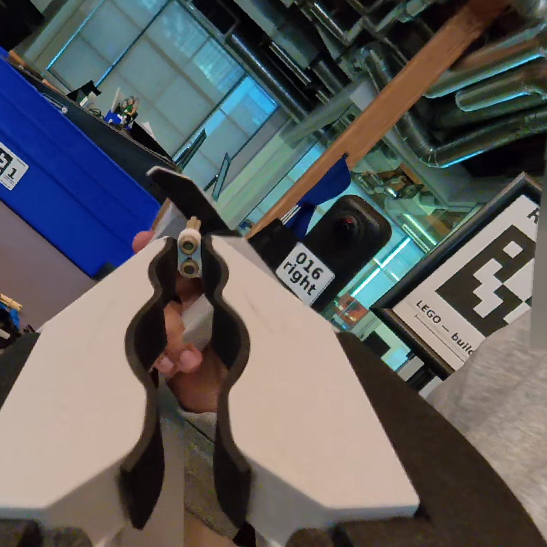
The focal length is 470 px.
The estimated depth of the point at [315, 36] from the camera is 5.130 m.
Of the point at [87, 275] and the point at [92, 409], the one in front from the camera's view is the point at [92, 409].
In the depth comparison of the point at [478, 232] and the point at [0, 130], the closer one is the point at [0, 130].
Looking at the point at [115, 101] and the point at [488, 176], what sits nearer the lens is the point at [115, 101].
